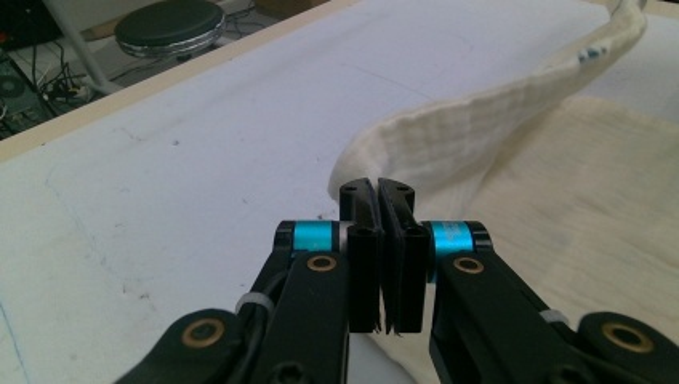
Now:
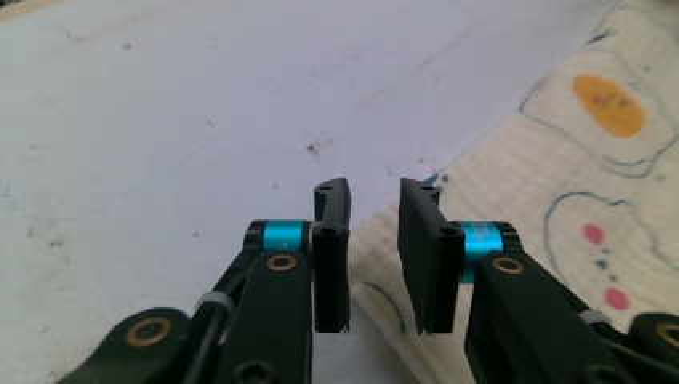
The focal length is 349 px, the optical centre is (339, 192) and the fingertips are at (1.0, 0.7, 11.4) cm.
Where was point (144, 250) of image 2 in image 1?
[208, 298]
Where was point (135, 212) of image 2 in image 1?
[198, 270]
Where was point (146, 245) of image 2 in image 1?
[209, 294]
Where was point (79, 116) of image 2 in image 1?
[147, 200]
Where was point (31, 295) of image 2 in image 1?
[131, 333]
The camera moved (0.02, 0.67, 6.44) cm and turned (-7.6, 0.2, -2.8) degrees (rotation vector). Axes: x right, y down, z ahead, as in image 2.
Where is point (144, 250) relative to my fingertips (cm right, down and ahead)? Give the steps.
In image 1: (208, 298)
Lens distortion: small
Corrected for the turn = (208, 298) rotated by (7.6, -0.2, 2.8) degrees = (207, 243)
Parallax in x = 207 - 144 = 63 px
Pixels from centre = 207 - 339 = -132 px
Depth = (focal length * move right - pixels from centre * move ahead) / parallax = (349 * 0.02 - (-132) * 6.44) / 63 = (6.98 - (-850.08)) / 63 = 857.06 / 63 = 13.6 cm
Right of the camera = (x - centre x) * depth / focal length = (144 - 339) * 13.6 / 349 = -7.6 cm
Down from the camera = (y - centre y) * depth / focal length = (250 - 192) * 13.6 / 349 = 2.3 cm
From the fingertips = (right, down, depth) - fingertips = (-7.6, 2.3, 13.6) - (1.0, 0.7, 11.4) = (-8.6, 1.6, 2.2) cm
Between the fingers? no
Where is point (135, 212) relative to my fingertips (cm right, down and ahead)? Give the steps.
In image 1: (198, 270)
Lens distortion: small
Corrected for the turn = (198, 270) rotated by (7.6, -0.2, 2.8) degrees = (197, 216)
Parallax in x = 197 - 135 = 62 px
Pixels from centre = 197 - 339 = -142 px
Depth = (focal length * move right - pixels from centre * move ahead) / parallax = (349 * 0.02 - (-142) * 6.44) / 62 = (6.98 - (-914.48)) / 62 = 921.46 / 62 = 14.9 cm
Right of the camera = (x - centre x) * depth / focal length = (135 - 339) * 14.9 / 349 = -8.7 cm
Down from the camera = (y - centre y) * depth / focal length = (212 - 192) * 14.9 / 349 = 0.9 cm
From the fingertips = (right, down, depth) - fingertips = (-8.7, 0.9, 14.9) - (1.0, 0.7, 11.4) = (-9.7, 0.2, 3.5) cm
Between the fingers? no
